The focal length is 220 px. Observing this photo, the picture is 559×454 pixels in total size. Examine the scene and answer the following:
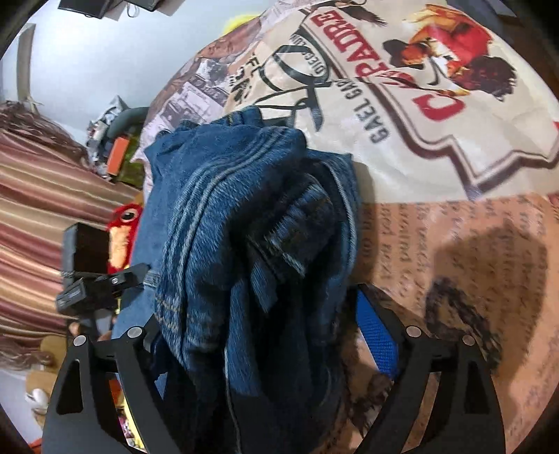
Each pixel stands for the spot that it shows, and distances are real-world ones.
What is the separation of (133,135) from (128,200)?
592 mm

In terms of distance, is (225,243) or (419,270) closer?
(225,243)

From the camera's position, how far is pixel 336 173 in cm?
9.8

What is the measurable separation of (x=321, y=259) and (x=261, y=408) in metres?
0.07

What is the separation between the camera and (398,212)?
104 mm

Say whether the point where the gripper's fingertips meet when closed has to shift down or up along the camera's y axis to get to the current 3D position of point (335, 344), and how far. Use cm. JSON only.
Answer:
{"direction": "down", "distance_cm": 2.8}

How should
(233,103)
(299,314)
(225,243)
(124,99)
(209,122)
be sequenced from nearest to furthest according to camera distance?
(225,243) → (299,314) → (233,103) → (209,122) → (124,99)

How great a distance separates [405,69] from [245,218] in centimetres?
23.0

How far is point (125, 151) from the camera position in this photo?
115.9cm

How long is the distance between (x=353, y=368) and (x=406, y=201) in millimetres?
98

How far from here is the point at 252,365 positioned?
66 millimetres

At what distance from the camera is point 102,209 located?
1.40 m

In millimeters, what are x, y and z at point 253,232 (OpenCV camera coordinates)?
(-7, 0, 75)

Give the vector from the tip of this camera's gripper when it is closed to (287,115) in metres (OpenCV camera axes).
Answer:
(0.011, -0.125, 0.020)

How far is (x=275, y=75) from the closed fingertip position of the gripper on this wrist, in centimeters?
24.2

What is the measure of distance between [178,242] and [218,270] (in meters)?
0.02

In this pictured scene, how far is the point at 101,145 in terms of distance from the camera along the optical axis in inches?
43.20

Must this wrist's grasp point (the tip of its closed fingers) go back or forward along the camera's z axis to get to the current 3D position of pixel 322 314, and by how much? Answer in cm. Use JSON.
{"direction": "back", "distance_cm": 3.9}

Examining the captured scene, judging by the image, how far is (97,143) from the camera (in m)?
1.13

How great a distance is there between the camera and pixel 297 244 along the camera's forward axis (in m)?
0.08

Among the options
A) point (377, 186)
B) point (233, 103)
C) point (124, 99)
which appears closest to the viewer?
point (377, 186)

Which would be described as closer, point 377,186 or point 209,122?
point 377,186

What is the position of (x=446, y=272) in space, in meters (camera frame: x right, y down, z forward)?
(0.089, 0.021, 0.081)

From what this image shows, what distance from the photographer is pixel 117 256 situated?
0.58 m

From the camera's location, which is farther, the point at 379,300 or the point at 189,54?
the point at 189,54

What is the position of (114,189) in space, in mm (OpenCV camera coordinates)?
(-1347, -353, 1450)

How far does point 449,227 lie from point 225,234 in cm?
10.7
